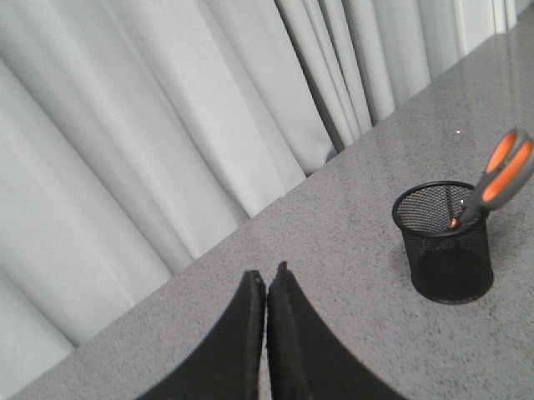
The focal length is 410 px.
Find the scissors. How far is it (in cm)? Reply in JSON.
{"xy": [511, 166], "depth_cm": 34.8}
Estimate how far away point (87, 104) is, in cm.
49.8
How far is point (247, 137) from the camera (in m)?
0.626
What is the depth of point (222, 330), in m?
0.081
